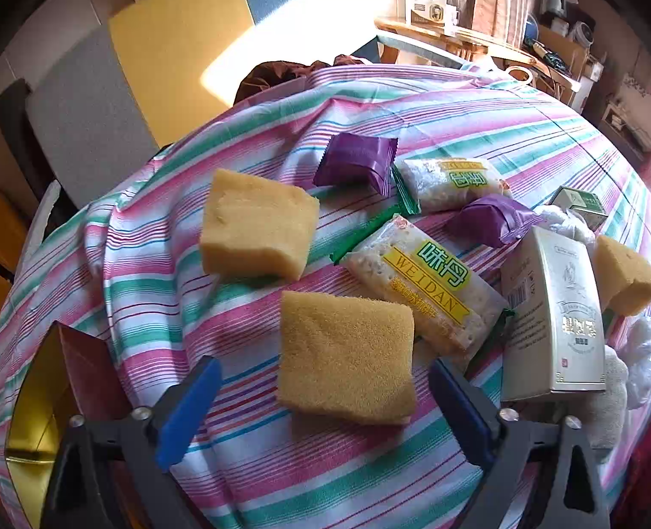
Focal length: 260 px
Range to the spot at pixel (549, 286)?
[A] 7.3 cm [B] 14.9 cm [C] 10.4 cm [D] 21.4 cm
C

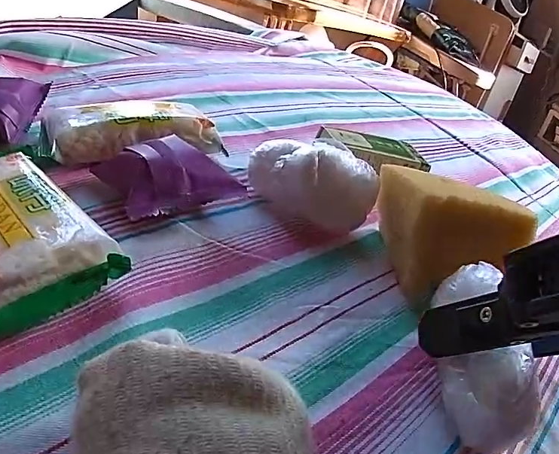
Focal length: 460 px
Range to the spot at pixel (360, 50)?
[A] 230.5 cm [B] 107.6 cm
B

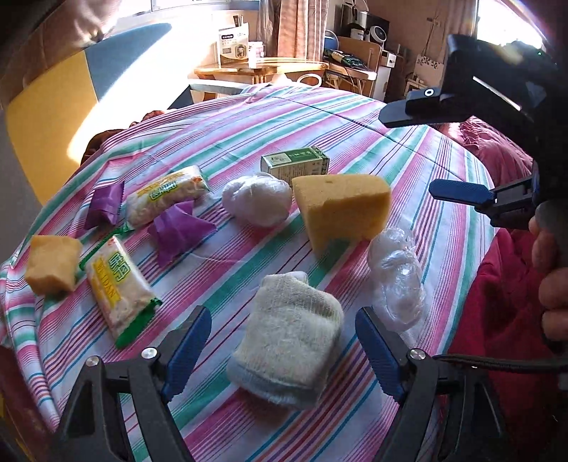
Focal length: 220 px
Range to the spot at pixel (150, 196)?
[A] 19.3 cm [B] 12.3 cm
A

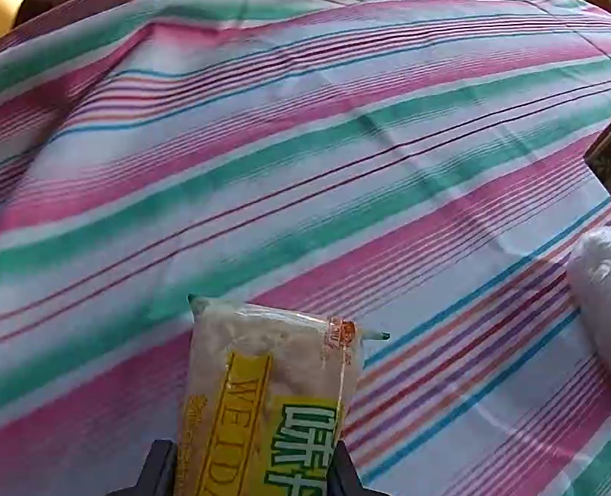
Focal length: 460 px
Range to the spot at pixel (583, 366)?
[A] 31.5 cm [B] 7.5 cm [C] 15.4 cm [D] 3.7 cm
C

